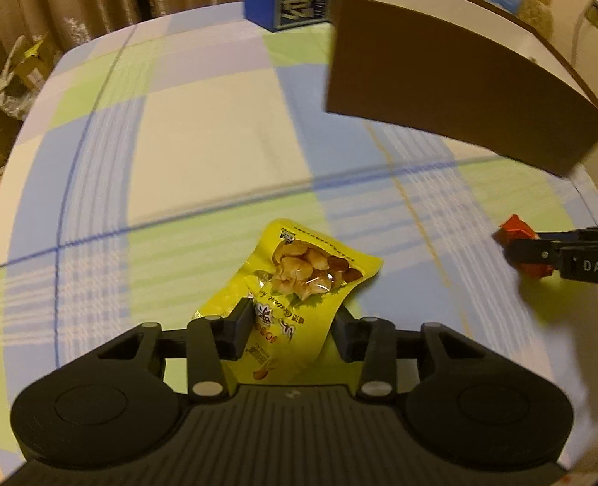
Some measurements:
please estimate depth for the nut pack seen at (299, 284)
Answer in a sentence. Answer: Relative to the camera, the nut pack seen at (299, 284) sits at a depth of 0.153 m.
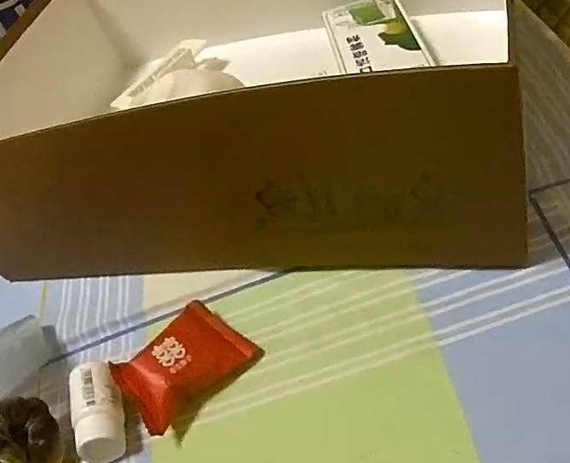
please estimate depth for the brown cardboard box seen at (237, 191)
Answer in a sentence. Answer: Relative to the camera, the brown cardboard box seen at (237, 191) sits at a depth of 0.300 m.
